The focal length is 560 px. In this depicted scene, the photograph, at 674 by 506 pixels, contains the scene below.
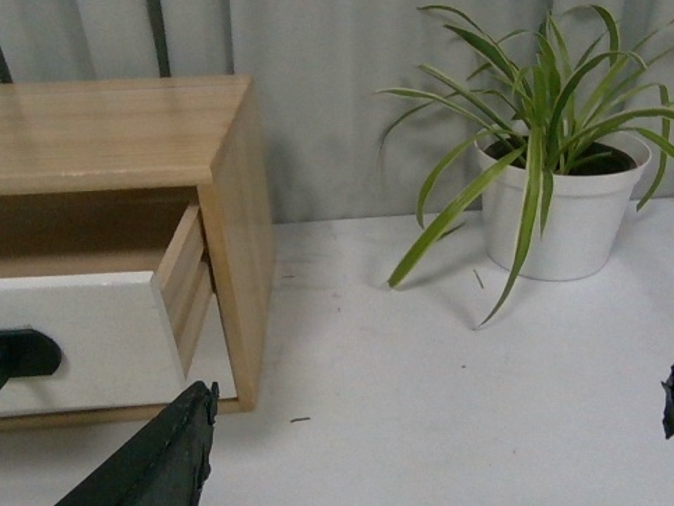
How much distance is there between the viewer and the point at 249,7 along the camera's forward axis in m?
0.590

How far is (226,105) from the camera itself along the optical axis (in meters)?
0.471

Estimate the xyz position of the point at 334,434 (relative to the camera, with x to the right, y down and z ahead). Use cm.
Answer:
(-0.1, 14.1, 43.2)

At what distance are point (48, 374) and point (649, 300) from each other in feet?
1.799

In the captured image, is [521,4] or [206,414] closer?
[206,414]

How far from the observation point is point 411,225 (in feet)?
2.395

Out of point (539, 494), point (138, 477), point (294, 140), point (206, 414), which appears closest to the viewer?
point (138, 477)

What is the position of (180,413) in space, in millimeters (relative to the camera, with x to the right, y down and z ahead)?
(-25, 25, 88)

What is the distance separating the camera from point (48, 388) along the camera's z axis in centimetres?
29.4

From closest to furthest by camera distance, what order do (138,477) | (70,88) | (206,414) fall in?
(138,477)
(206,414)
(70,88)

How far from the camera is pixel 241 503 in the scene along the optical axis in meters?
0.383

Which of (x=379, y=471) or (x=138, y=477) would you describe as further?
(x=379, y=471)

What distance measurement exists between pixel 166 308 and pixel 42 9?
1.554 feet

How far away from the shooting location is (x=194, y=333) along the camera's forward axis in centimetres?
33.3

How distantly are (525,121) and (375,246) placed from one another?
9.00 inches

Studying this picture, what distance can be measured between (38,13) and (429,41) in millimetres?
415

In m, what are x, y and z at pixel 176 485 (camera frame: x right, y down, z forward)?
(-0.024, 0.035, 0.085)

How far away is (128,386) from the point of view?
0.970 feet

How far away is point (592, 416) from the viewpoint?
1.416 ft

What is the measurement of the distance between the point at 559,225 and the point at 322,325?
26.6 centimetres

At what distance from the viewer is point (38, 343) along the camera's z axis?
0.903ft

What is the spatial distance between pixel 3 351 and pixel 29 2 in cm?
46.2

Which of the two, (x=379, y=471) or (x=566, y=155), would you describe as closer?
(x=379, y=471)
